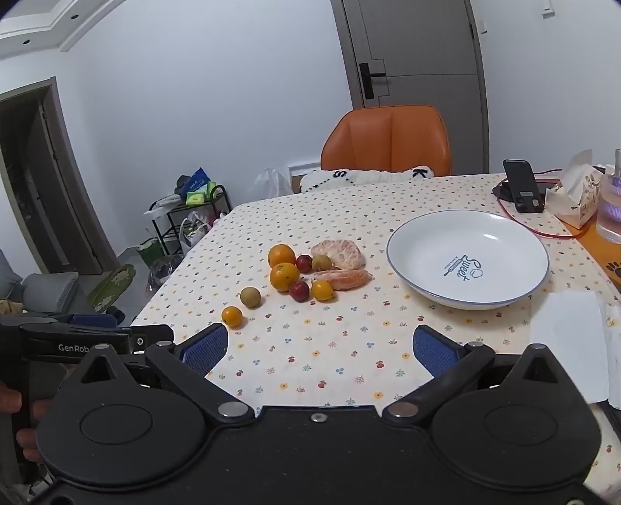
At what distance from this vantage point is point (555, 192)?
372mm

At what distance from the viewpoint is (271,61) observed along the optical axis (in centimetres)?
153.2

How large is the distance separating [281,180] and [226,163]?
0.489m

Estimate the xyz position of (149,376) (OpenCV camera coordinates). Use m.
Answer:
(-0.054, 0.038, 0.075)

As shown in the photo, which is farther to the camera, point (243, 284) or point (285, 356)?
point (243, 284)

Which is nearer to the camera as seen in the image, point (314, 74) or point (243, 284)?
point (243, 284)

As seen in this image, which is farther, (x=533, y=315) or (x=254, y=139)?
(x=254, y=139)

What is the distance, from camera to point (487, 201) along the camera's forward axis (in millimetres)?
489

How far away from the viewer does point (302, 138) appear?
1803 mm

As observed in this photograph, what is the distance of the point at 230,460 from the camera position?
0.041m

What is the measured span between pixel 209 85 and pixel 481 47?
1.814m

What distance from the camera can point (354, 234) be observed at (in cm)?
47.8

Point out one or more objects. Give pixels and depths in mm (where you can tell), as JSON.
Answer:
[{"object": "glass", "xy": [611, 210]}, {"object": "tissue box", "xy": [575, 198]}, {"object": "empty white plate", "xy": [423, 241], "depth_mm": 386}, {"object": "stand", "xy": [522, 187], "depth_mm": 439}, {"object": "brownish round fruit", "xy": [250, 296], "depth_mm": 357}, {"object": "red fruit", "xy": [299, 290], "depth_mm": 351}]

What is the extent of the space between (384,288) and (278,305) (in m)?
0.132

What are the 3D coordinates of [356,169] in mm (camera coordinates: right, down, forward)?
(133, -314, 1005)

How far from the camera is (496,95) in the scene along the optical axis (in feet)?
4.221

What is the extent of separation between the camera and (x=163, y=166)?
199.7cm

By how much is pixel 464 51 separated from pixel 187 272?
193.0 cm
